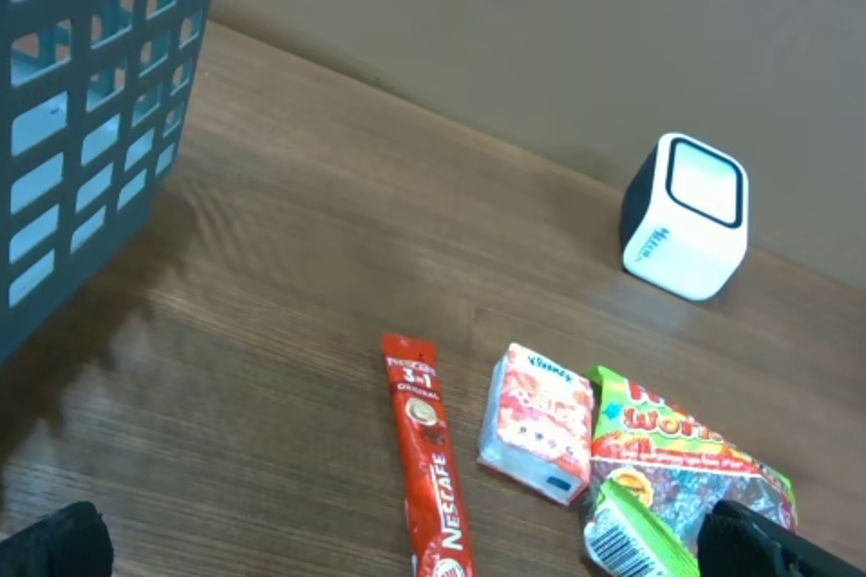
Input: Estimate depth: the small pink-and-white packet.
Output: 0.293 meters or so.
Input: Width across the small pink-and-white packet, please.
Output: About 0.057 meters across.
